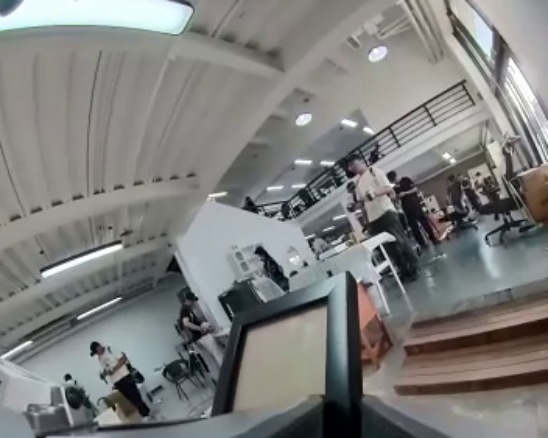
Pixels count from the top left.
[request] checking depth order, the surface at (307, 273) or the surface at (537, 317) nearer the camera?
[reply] The surface at (537, 317)
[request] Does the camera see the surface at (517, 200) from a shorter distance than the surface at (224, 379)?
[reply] No
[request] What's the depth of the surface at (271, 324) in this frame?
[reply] About 5.6 inches
